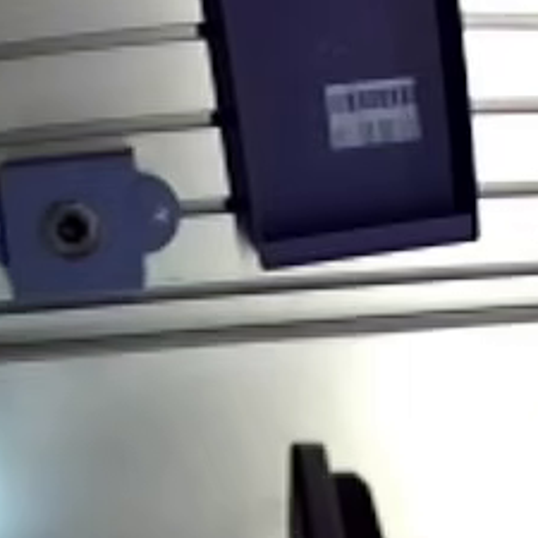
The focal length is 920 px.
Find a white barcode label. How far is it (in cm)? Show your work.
Position in the image: (374, 111)
Opposite edges: (369, 82), (376, 144)
Size in the image = sqrt((376 - 369)^2 + (144 - 82)^2) = 62 px
Real size: about 3.5 cm
Distance from the camera = focal length * real size / size in the image = 920 * 3.5 / 62 = 51.9 cm
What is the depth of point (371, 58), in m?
0.48
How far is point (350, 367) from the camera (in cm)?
54.5
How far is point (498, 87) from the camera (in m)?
0.49
